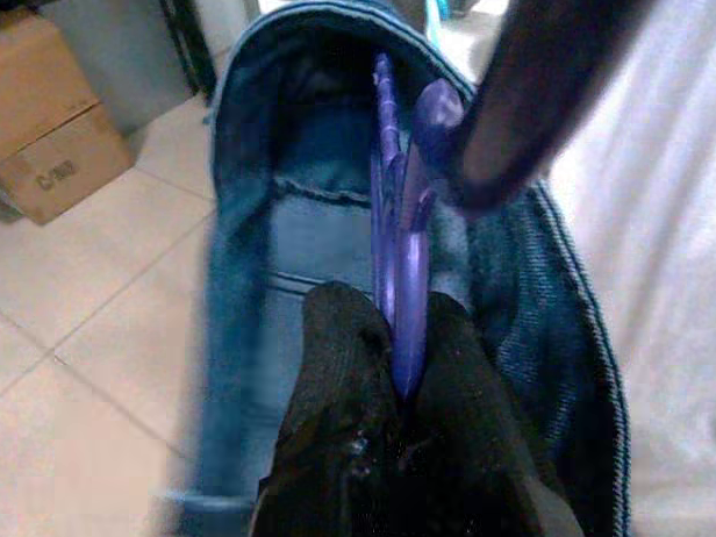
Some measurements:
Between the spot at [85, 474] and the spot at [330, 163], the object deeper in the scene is the spot at [85, 474].
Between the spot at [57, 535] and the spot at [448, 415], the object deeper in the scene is the spot at [57, 535].
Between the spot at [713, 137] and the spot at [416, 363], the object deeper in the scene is the spot at [713, 137].
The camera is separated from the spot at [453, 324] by 7.9cm.
